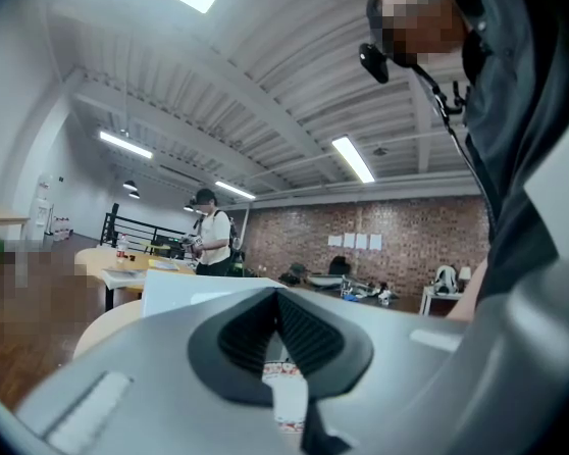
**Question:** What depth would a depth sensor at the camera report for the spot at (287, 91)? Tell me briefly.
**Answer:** Maybe 1.41 m.

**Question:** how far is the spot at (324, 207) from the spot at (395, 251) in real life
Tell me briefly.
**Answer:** roughly 1.76 m

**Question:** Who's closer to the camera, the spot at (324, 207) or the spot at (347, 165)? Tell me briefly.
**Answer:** The spot at (347, 165) is closer.

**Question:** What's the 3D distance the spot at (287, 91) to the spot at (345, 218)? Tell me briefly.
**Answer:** 2.58 m or so.

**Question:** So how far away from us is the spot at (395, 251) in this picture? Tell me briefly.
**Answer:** Looks like 2.44 m.

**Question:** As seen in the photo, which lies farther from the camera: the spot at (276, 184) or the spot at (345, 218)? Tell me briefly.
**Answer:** The spot at (276, 184), it's more distant.

